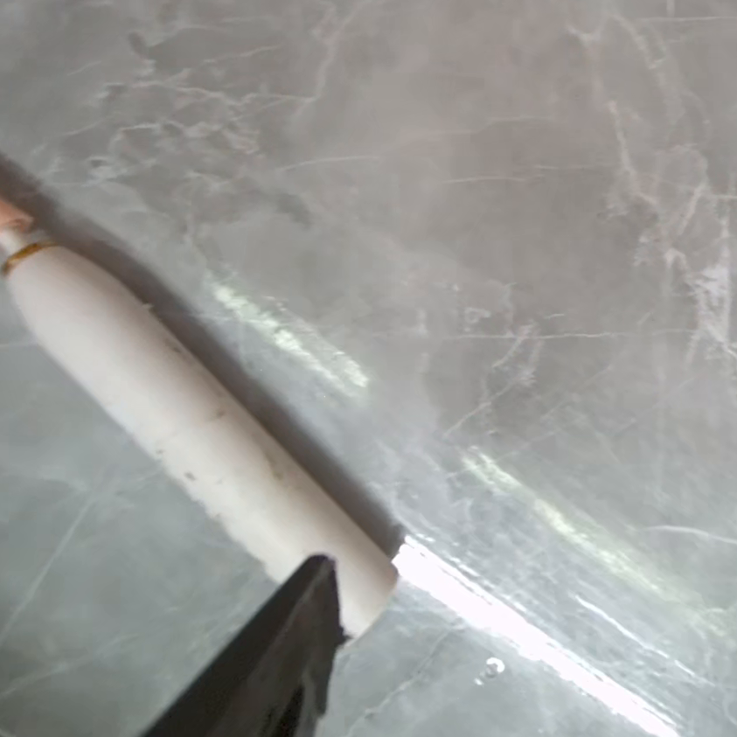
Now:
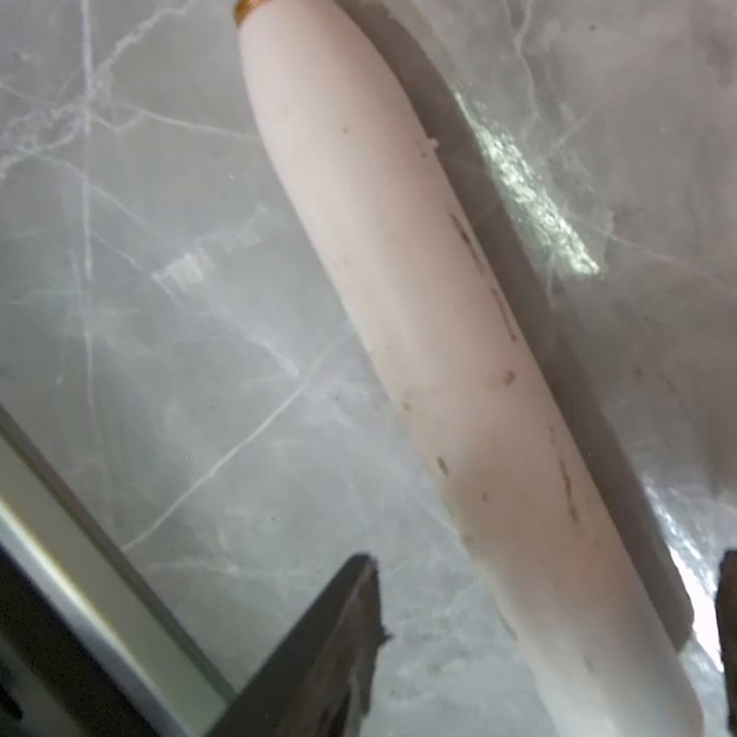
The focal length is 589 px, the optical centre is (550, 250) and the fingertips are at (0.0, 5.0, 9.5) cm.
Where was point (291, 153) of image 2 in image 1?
[55, 336]
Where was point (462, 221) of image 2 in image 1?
[174, 341]
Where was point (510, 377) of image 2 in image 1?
[220, 413]
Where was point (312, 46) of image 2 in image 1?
[56, 276]
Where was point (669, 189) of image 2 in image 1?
[294, 290]
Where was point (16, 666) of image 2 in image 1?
out of view
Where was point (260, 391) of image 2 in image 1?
[58, 513]
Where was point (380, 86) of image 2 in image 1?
[106, 285]
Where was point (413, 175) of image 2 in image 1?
[136, 324]
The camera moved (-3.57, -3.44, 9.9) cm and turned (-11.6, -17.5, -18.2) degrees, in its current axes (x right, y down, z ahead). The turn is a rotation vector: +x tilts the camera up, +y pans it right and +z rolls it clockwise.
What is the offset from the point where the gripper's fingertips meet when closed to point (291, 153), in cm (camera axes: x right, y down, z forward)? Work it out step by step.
Match in image 1: (55, 336)
Lens distortion: small, but non-square pixels can throw off triangulation
Depth by eye ≈ 8.9 cm
Right of the camera = (x - centre x) · depth / focal length = (291 - 550) · 8.9 / 589 = -3.9 cm
Down from the camera = (y - centre y) · depth / focal length = (153 - 250) · 8.9 / 589 = -1.5 cm
From the fingertips = (right, down, depth) - fingertips = (-3.9, -1.5, 8.9) - (0.0, 5.0, 9.5) = (-3.9, -6.5, -0.6) cm
Between the fingers? no
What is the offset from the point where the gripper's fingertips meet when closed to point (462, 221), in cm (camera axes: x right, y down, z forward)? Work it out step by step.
Match in image 1: (174, 341)
Lens distortion: small, but non-square pixels can throw off triangulation
Depth by eye ≈ 9.6 cm
Right of the camera = (x - centre x) · depth / focal length = (462 - 550) · 9.6 / 589 = -1.4 cm
Down from the camera = (y - centre y) · depth / focal length = (221 - 250) · 9.6 / 589 = -0.5 cm
From the fingertips = (right, down, depth) - fingertips = (-1.4, -0.5, 9.6) - (0.0, 5.0, 9.5) = (-1.4, -5.5, 0.1) cm
Between the fingers? no
